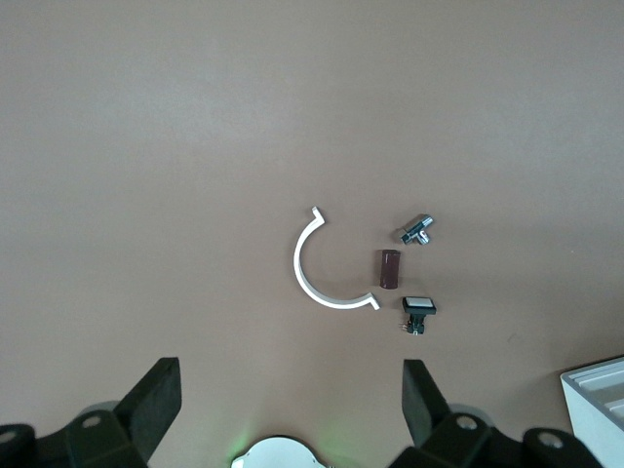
Query: Distance of the spot at pixel 132,135 from the lens, in millimeters?
Result: 615
Query: Now find how far the spot at pixel 448,246 is from the spot at pixel 383,16. Use millimeters.
Result: 373
Query: Straight-line distance, the spot at pixel 448,207 to the spot at pixel 132,135, in millimeters?
Result: 530
Query: I'm checking: the spot at pixel 448,246 further than 270 mm from the camera?
Result: Yes.
Query: How far back from the lens is the spot at pixel 383,16, in millimeters?
Result: 562
Query: In this image, is the spot at pixel 127,165 over 800 mm away from the camera?
Result: No.
